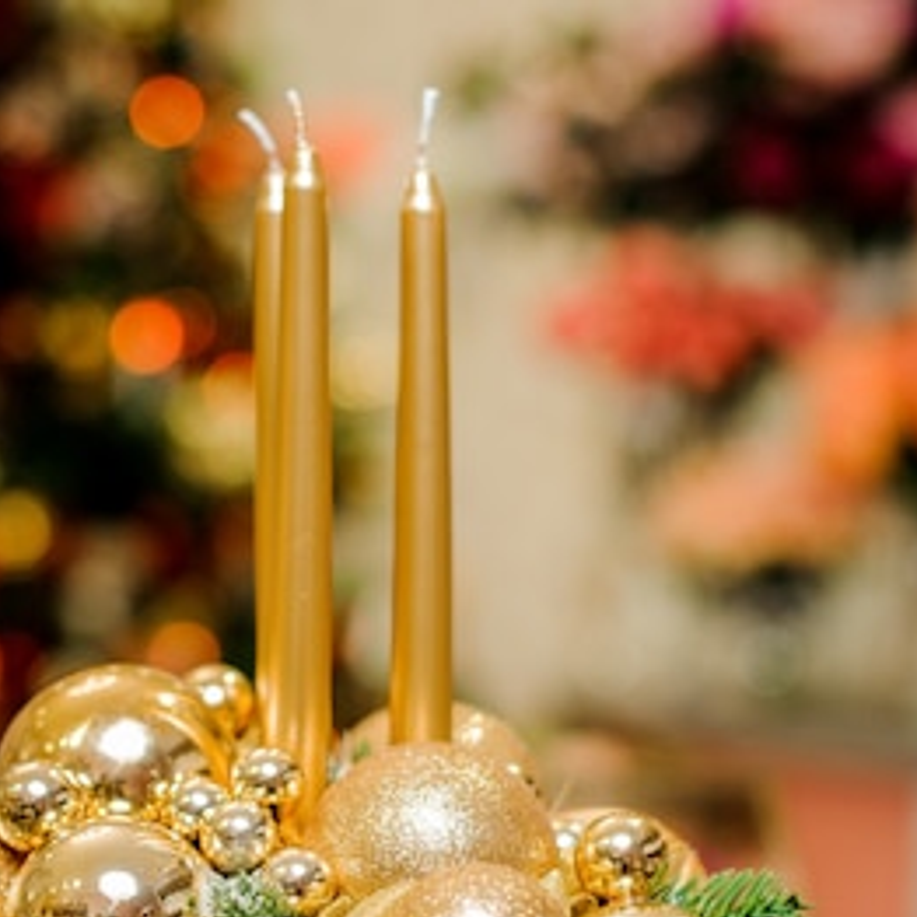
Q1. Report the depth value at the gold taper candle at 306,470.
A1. About 1128 mm

